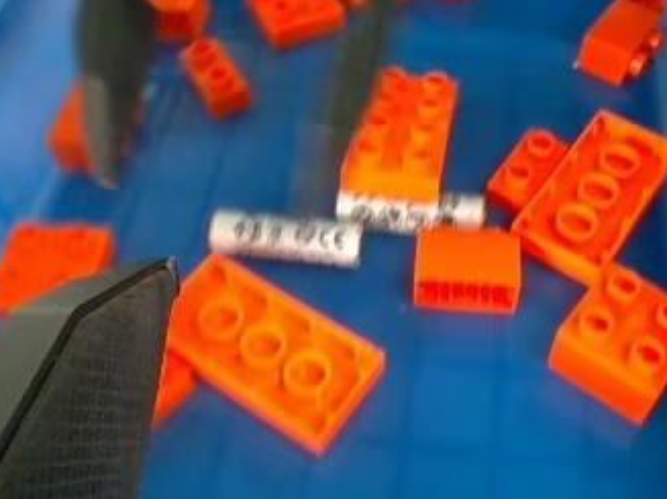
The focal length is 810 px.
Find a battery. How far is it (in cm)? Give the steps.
Pixel: (239, 233)
Edges: (209, 231), (359, 245)
Apparent size = √((359 - 209)² + (245 - 231)²) = 151 px
Physical size ≈ 4.3 cm
Depth = focal length · physical size / apparent size = 810 · 4.3 / 151 = 23.1 cm
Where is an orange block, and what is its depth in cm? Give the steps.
Pixel: (266, 349)
Edges: (239, 399), (298, 302)
Apparent size = √((298 - 239)² + (399 - 302)²) = 114 px
Physical size ≈ 2.9 cm
Depth = focal length · physical size / apparent size = 810 · 2.9 / 114 = 20.6 cm
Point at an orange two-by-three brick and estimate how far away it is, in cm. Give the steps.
Pixel: (623, 343)
Edges: (591, 392), (658, 287)
Apparent size = √((658 - 591)² + (392 - 287)²) = 125 px
Physical size ≈ 3.3 cm
Depth = focal length · physical size / apparent size = 810 · 3.3 / 125 = 21.4 cm
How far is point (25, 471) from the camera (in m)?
0.06
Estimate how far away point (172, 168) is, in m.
0.26
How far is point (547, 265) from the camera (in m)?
0.23
